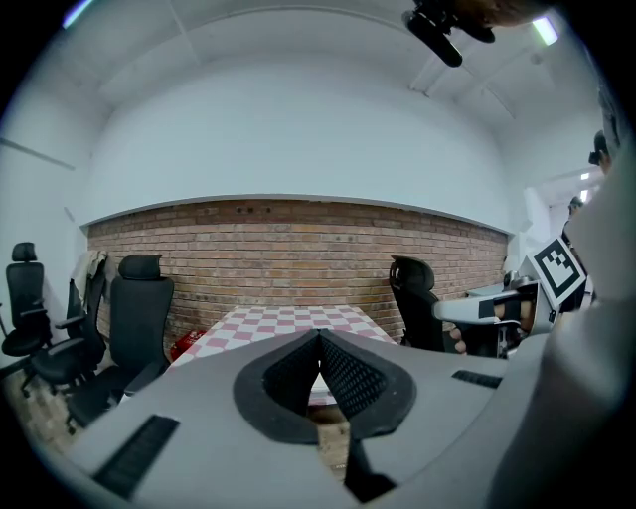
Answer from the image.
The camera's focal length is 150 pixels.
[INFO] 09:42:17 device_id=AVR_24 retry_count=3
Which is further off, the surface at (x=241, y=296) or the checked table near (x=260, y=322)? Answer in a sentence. From the camera's viewpoint, the farther of the surface at (x=241, y=296) and the checked table near (x=260, y=322) is the surface at (x=241, y=296).
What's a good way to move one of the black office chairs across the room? Push it by the backrest.
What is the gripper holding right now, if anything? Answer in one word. Nothing
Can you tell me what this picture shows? A fisheye view past a gripper's black fingers shows a table with a checked cover, black office chairs, and a brick wall with white wall above it.
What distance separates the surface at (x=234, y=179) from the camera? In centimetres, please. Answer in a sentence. The distance from the camera to the surface at (x=234, y=179) is 74.4cm.
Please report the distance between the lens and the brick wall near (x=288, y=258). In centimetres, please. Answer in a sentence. The depth of the brick wall near (x=288, y=258) is 91.6cm.
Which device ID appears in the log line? The device ID in the log line is AVR_24.
